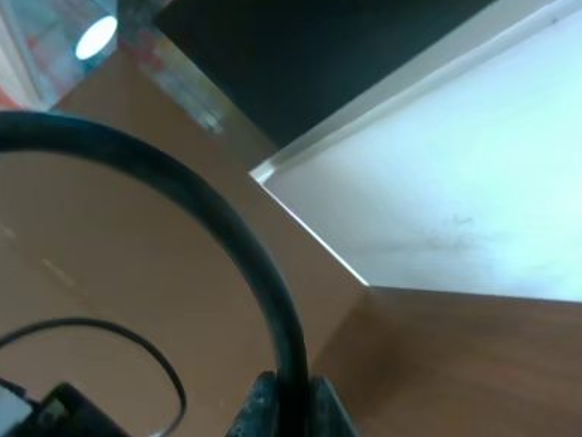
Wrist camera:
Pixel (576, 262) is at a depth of 22.8 in.
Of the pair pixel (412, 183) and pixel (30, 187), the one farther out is pixel (30, 187).
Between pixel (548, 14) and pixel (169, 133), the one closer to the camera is pixel (548, 14).
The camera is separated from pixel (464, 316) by 32.2 in.
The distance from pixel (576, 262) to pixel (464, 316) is 10.6 in.
